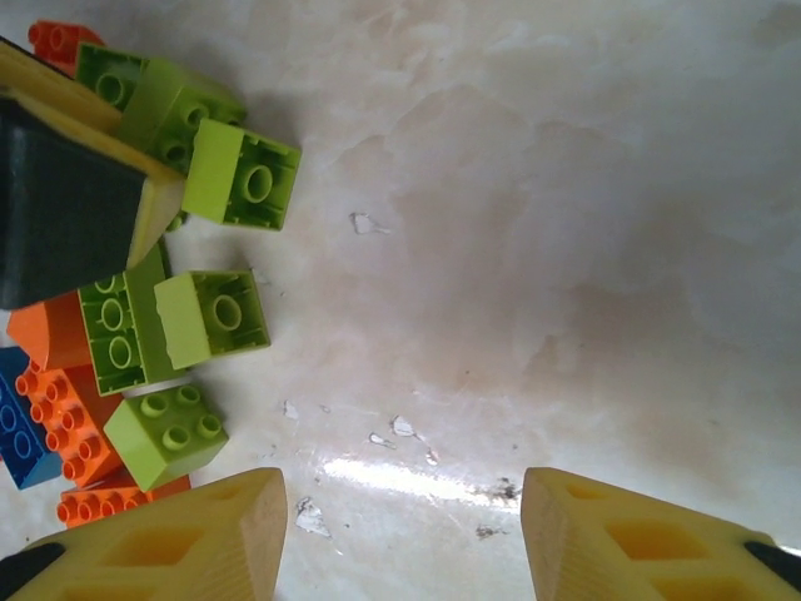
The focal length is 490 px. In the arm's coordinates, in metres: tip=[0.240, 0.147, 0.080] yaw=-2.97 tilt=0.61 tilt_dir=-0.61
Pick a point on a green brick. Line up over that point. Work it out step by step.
Green brick: pixel (209, 309)
Spot straight below the gripper: (500, 408)
Offset right in the image ≈ -0.096 m
Offset up in the image ≈ 0.031 m
Image right, in the arm's axes = (cos(yaw), sin(yaw)) = (cos(-2.97), sin(-2.97)) = (-0.985, -0.171)
Image up, in the arm's axes = (-sin(yaw), cos(yaw)) = (0.171, -0.985)
Move = offset right × image right + offset up × image up = -0.096 × (-0.985, -0.171) + 0.031 × (0.171, -0.985) = (0.100, -0.014) m
New position = tip + move = (0.240, 0.147) + (0.100, -0.014) = (0.340, 0.133) m
Length of the move = √(0.100² + (-0.014)²) = 0.101 m
Lined up before the move (within 0.02 m)? 0.101 ≥ 0.02, so no
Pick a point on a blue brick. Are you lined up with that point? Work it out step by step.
Blue brick: pixel (31, 463)
Spot straight below the gripper: (500, 408)
Offset right in the image ≈ -0.221 m
Offset up in the image ≈ -0.045 m
Image right, in the arm's axes = (cos(yaw), sin(yaw)) = (cos(-2.97), sin(-2.97)) = (-0.985, -0.171)
Image up, in the arm's axes = (-sin(yaw), cos(yaw)) = (0.171, -0.985)
Move = offset right × image right + offset up × image up = -0.221 × (-0.985, -0.171) + (-0.045) × (0.171, -0.985) = (0.210, 0.082) m
New position = tip + move = (0.240, 0.147) + (0.210, 0.082) = (0.450, 0.229) m
Length of the move = √(0.210² + 0.082²) = 0.225 m
Lined up (within 0.02 m)? 0.225 ≥ 0.02, so no
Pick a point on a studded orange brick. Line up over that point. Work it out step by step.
Studded orange brick: pixel (68, 406)
Spot straight below the gripper: (500, 408)
Offset right in the image ≈ -0.191 m
Offset up in the image ≈ -0.015 m
Image right, in the arm's axes = (cos(yaw), sin(yaw)) = (cos(-2.97), sin(-2.97)) = (-0.985, -0.171)
Image up, in the arm's axes = (-sin(yaw), cos(yaw)) = (0.171, -0.985)
Move = offset right × image right + offset up × image up = -0.191 × (-0.985, -0.171) + (-0.015) × (0.171, -0.985) = (0.186, 0.047) m
New position = tip + move = (0.240, 0.147) + (0.186, 0.047) = (0.426, 0.194) m
Length of the move = √(0.186² + 0.047²) = 0.192 m
Lined up before the move (within 0.02 m)? 0.192 ≥ 0.02, so no
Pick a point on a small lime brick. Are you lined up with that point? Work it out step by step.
Small lime brick: pixel (240, 180)
Spot straight below the gripper: (500, 408)
Offset right in the image ≈ -0.080 m
Offset up in the image ≈ 0.075 m
Image right, in the arm's axes = (cos(yaw), sin(yaw)) = (cos(-2.97), sin(-2.97)) = (-0.985, -0.171)
Image up, in the arm's axes = (-sin(yaw), cos(yaw)) = (0.171, -0.985)
Move = offset right × image right + offset up × image up = -0.080 × (-0.985, -0.171) + 0.075 × (0.171, -0.985) = (0.092, -0.060) m
New position = tip + move = (0.240, 0.147) + (0.092, -0.060) = (0.332, 0.087) m
Length of the move = √(0.092² + (-0.060)²) = 0.110 m
Lined up (within 0.02 m)? 0.110 ≥ 0.02, so no
